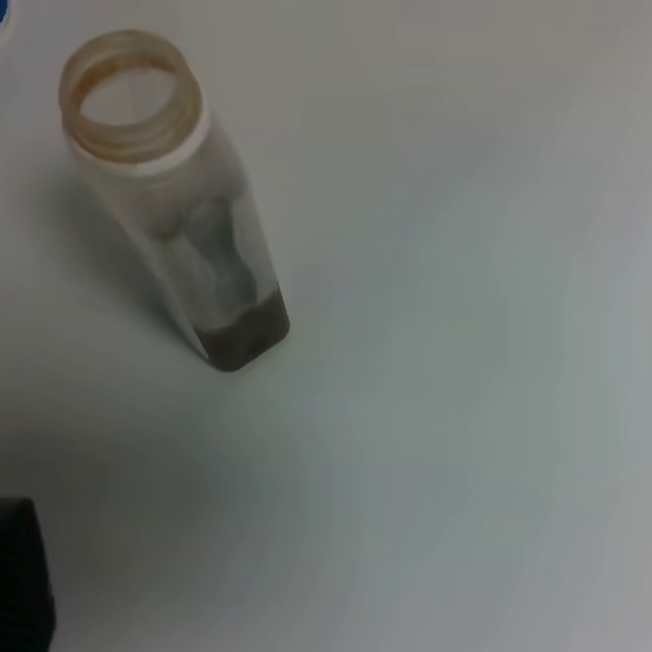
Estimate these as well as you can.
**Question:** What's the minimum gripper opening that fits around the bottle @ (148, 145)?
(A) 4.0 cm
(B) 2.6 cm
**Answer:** A

